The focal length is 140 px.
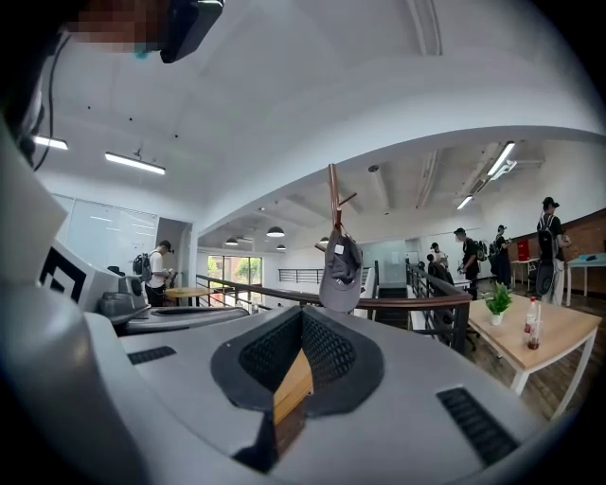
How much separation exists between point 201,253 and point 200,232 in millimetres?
2112

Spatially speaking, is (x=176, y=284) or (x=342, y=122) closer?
(x=342, y=122)

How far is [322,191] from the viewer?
4.228 m

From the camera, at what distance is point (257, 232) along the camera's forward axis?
20.464ft

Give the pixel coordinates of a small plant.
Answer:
(497, 302)

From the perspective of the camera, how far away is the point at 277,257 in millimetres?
6740

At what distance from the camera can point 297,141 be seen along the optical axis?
1.533 meters

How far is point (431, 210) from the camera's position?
4.205 metres

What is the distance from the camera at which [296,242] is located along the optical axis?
21.998 ft

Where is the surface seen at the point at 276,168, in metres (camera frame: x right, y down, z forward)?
(-0.358, -0.905, 1.679)

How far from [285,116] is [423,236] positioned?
223.13 inches

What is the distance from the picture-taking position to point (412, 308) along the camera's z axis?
2.466 feet

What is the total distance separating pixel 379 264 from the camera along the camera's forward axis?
18.824ft

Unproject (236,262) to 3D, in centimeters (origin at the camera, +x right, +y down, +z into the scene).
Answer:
(-288.1, 96.8, 569.0)

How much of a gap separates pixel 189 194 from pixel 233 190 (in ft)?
5.857

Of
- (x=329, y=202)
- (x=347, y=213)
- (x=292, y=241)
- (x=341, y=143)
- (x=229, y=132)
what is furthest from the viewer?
(x=292, y=241)

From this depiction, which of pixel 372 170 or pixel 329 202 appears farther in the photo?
pixel 329 202

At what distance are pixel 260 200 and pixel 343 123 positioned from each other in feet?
4.385
